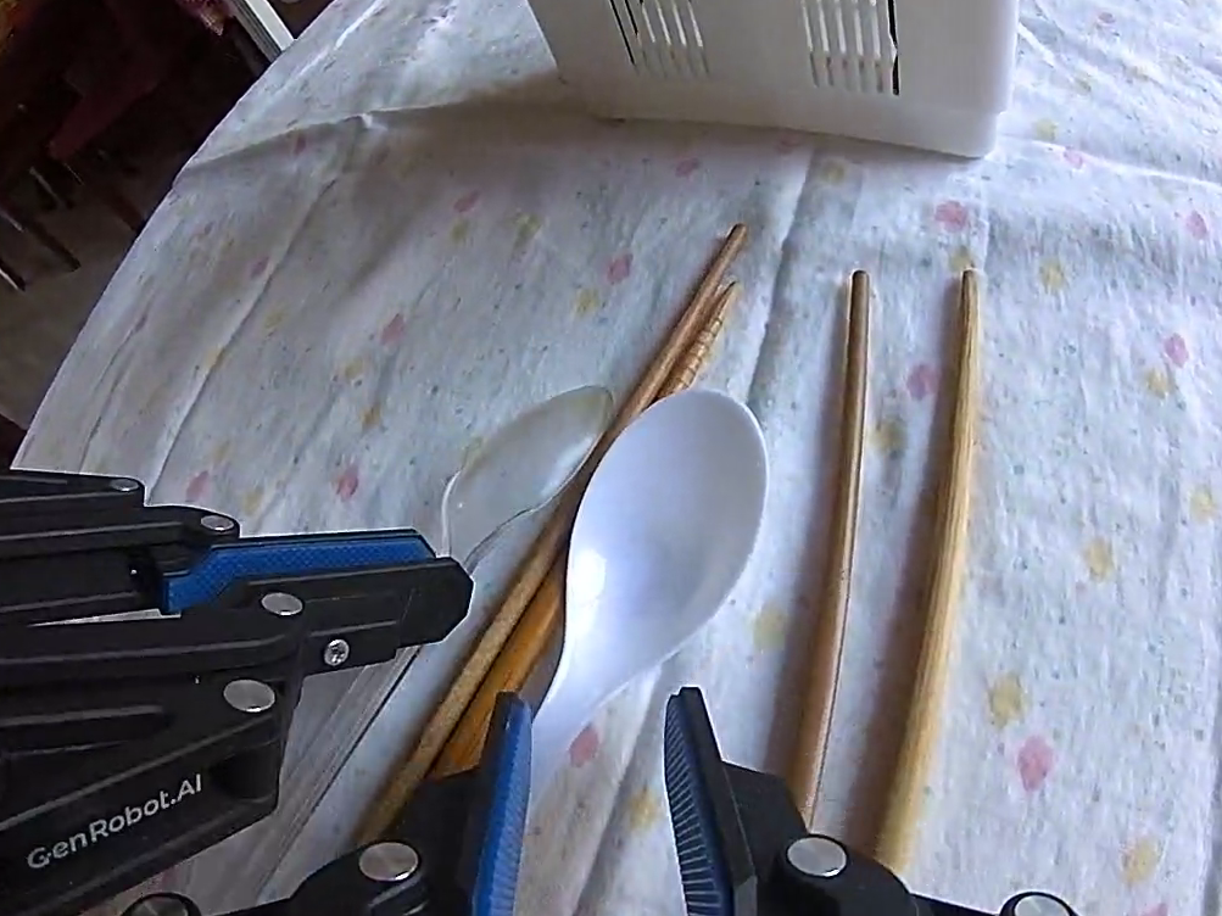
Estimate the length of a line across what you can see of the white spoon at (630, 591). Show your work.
Actual size ≈ 3.1 cm
Edge pixels: (567, 574), (713, 614)
Size in the image = √((713 − 567)² + (614 − 574)²) = 151 px
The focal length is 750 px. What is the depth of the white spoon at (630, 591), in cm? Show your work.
Distance from the camera = focal length × actual size / size in the image = 750 × 3.1 / 151 = 15.4 cm
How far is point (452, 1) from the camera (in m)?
0.292
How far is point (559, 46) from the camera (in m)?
0.191
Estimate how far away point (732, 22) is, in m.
0.158
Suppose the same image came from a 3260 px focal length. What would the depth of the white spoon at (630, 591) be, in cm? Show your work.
Distance from the camera = focal length × actual size / size in the image = 3260 × 3.1 / 151 = 66.9 cm
